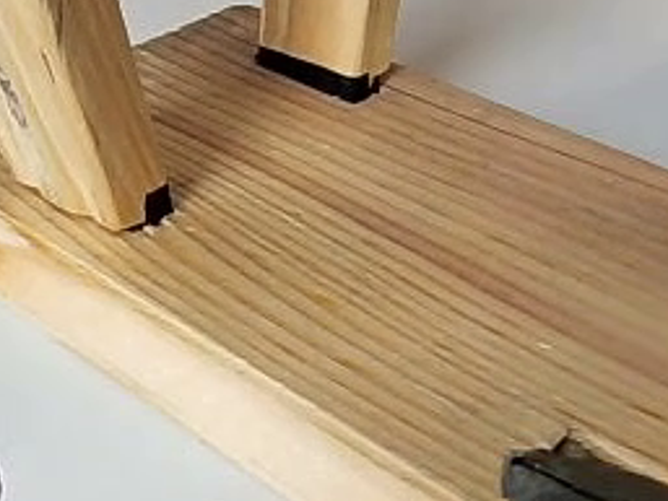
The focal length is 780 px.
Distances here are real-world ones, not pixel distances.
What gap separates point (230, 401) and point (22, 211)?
0.073 m

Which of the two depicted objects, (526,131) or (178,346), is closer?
(178,346)

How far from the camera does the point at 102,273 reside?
0.175 metres

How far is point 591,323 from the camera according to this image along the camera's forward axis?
18.5 cm

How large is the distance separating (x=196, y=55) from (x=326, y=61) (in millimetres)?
43

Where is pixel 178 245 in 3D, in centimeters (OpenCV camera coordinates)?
(-3.7, -0.1, 18.7)

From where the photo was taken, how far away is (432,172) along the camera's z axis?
22.9cm

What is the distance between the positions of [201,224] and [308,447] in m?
0.067

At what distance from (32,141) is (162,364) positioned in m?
0.061

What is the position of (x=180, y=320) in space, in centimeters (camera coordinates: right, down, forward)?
(-3.2, 1.4, 16.6)

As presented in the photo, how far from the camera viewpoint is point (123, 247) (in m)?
0.184

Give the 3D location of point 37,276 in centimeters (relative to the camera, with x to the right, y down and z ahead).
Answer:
(-7.2, 0.5, 18.6)

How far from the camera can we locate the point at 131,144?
0.608 feet

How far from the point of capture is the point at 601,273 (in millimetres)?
201

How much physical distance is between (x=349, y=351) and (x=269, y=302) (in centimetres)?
2.2

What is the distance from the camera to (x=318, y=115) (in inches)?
9.68

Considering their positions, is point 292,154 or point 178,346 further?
point 292,154

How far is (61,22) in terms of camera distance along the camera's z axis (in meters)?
0.165

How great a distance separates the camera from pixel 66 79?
0.552ft

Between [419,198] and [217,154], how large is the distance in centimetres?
5.5
